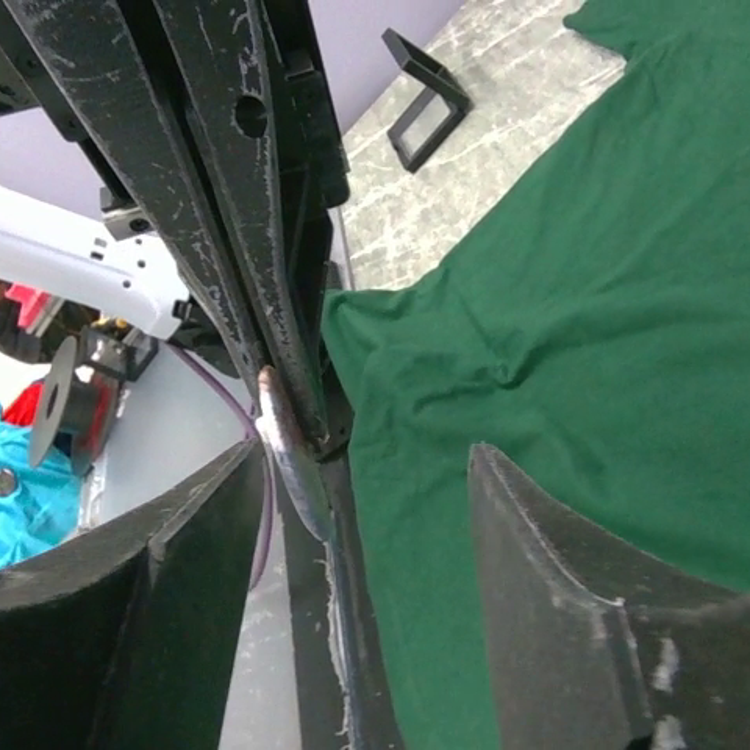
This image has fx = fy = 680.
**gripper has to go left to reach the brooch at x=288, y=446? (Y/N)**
Y

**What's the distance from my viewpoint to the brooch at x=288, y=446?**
Its depth is about 156 millimetres.

